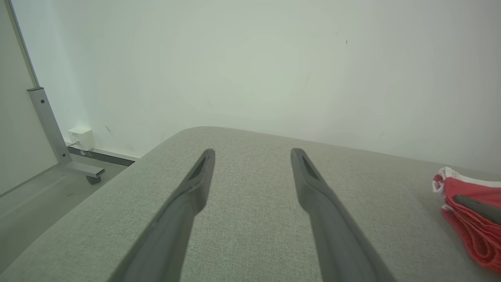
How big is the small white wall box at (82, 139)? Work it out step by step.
Physical size: about 11.6 cm
Opposite edges: (78, 126), (86, 150)
Size in pixels = sqrt((86 - 78)^2 + (150 - 126)^2) = 25 px
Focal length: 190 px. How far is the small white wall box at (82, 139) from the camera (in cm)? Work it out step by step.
Depth = focal length * physical size / size in pixels = 190 * 11.6 / 25 = 88.2 cm
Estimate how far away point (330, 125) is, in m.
0.617
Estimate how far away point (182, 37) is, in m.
0.592
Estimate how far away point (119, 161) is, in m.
0.881
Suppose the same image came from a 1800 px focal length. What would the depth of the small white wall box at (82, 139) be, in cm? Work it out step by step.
Depth = focal length * physical size / size in pixels = 1800 * 11.6 / 25 = 835.2 cm
